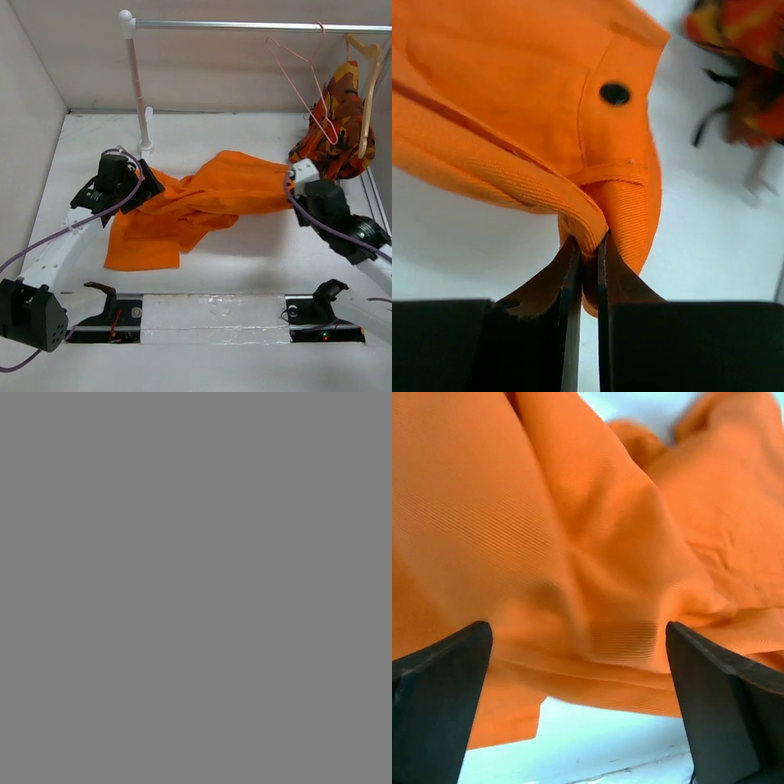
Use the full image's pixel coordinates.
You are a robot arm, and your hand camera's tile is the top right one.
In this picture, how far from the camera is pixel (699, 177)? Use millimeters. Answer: 385 millimetres.
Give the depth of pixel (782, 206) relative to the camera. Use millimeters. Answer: 414 millimetres.
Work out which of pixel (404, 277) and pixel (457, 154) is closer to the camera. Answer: Pixel (457, 154).
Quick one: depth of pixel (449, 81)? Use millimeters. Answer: 242 millimetres.
